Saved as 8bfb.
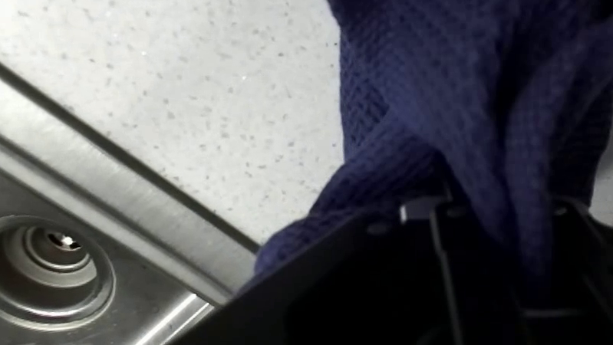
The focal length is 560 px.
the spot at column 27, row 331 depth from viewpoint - 519 mm
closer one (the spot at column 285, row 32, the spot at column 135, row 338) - the spot at column 285, row 32
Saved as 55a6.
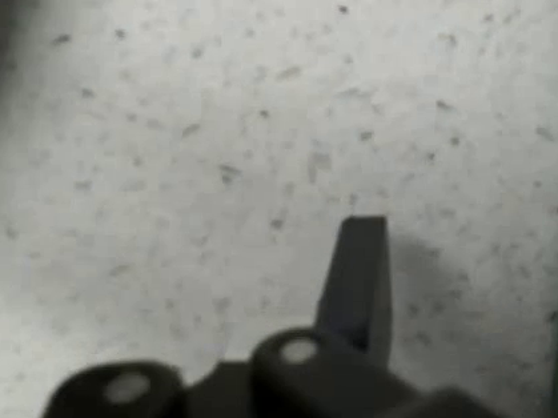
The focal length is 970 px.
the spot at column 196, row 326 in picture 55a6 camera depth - 180 mm
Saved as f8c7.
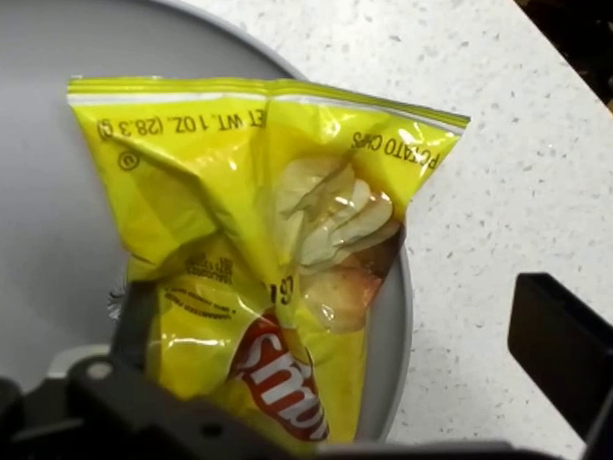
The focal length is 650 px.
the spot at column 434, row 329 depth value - 287 mm
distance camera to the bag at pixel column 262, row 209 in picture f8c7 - 203 mm
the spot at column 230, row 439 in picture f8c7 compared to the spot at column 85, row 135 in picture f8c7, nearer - the spot at column 230, row 439 in picture f8c7
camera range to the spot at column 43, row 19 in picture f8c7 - 204 mm
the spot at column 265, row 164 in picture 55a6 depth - 169 mm
